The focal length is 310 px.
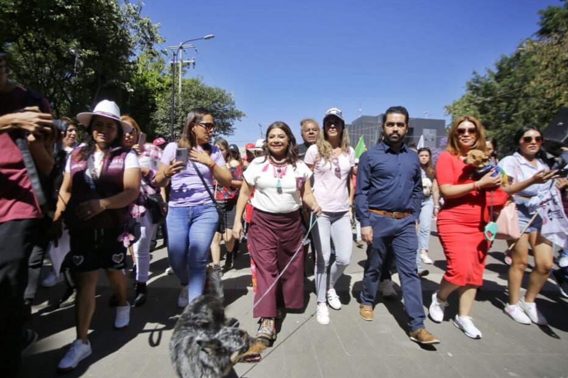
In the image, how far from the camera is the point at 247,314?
11.9 ft

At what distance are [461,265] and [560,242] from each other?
1.18 metres

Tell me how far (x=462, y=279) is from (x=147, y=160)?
13.4 feet

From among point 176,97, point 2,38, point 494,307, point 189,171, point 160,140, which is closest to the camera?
point 189,171

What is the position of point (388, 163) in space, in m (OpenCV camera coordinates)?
(1.09, -0.27, 3.34)

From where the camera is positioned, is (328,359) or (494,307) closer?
(328,359)

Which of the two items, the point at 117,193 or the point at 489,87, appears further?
the point at 489,87

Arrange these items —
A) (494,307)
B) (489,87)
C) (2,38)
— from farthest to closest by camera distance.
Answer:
1. (489,87)
2. (2,38)
3. (494,307)

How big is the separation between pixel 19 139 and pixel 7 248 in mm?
700

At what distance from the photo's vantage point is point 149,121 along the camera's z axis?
1297 inches

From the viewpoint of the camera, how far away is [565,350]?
10.2ft

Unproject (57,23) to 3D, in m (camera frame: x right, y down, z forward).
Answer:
(-9.45, -6.88, 12.77)

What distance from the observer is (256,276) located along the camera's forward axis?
3084 mm

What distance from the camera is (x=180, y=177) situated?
3.23 metres

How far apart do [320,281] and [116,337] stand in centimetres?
216

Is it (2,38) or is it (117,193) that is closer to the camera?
(117,193)

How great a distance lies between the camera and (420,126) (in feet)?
143

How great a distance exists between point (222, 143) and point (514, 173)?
193 inches

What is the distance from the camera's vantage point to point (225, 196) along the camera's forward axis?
5385 millimetres

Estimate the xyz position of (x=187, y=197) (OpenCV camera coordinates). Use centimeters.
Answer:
(-99, 9, 319)

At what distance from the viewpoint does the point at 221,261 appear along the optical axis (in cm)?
566

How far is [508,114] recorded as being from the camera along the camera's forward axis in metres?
14.3

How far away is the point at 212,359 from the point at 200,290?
1.37 metres
